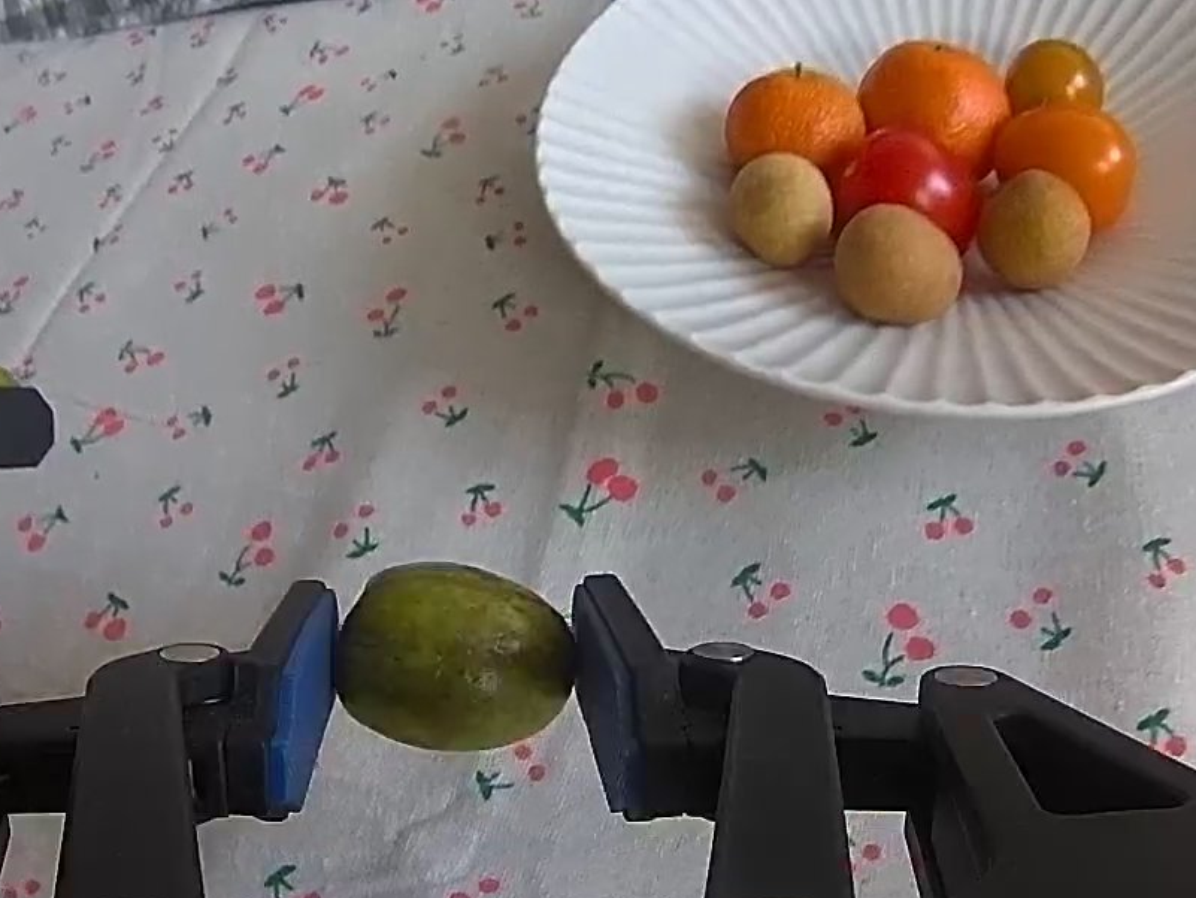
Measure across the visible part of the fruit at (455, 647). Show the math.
Physical size ≈ 2.2 cm
Endpoints: (455, 565), (455, 750)
Size in pixels = 750 − 565 = 185 px
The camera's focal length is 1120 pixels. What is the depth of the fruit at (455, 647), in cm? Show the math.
Distance from the camera = focal length × physical size / size in pixels = 1120 × 2.2 / 185 = 13.3 cm
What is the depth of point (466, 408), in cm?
27.9
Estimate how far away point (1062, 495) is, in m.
0.215
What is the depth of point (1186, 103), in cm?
25.1
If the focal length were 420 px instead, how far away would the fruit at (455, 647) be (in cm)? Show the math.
Distance from the camera = focal length × physical size / size in pixels = 420 × 2.2 / 185 = 5.0 cm
